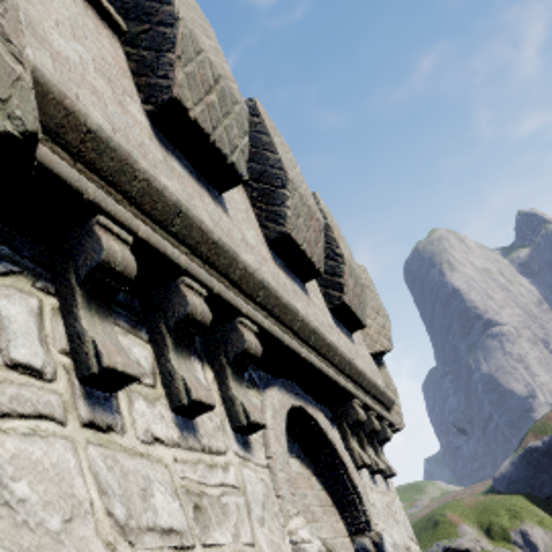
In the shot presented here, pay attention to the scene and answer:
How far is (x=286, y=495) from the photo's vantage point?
17.0 feet

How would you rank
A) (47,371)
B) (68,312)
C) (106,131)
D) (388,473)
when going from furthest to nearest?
(388,473), (106,131), (68,312), (47,371)

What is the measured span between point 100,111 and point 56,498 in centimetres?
233

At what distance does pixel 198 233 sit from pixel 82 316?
5.11ft

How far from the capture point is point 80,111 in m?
3.36

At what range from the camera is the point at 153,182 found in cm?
405

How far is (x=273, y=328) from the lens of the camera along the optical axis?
5856 mm

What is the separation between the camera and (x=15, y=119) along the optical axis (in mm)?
2716

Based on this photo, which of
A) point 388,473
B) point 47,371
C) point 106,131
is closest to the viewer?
point 47,371

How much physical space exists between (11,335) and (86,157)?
113 cm

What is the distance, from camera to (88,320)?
3.26 metres

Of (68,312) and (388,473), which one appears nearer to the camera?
(68,312)

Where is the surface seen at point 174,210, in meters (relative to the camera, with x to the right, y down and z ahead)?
(-0.70, -0.42, 4.31)

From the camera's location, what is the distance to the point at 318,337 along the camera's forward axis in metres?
7.38

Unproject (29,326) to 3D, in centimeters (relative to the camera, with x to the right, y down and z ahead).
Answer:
(-118, 24, 294)

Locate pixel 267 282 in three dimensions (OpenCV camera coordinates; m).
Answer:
(-0.12, 0.08, 5.87)

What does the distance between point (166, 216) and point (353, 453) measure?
531 centimetres

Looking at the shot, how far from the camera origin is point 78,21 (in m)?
4.32

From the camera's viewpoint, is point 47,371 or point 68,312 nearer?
point 47,371

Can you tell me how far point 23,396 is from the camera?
8.76 ft

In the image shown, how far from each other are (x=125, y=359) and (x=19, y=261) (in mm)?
734

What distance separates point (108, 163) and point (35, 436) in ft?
5.47
